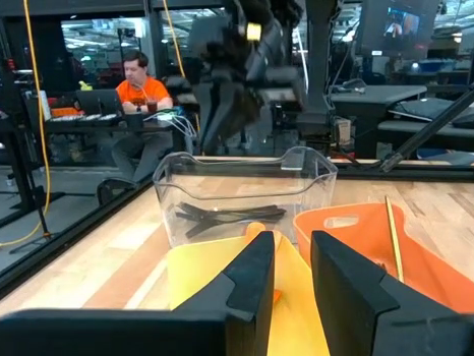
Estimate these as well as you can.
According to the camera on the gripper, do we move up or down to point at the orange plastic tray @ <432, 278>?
down
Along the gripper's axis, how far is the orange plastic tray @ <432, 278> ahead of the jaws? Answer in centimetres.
about 20.4 cm
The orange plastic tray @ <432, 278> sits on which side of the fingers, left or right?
right
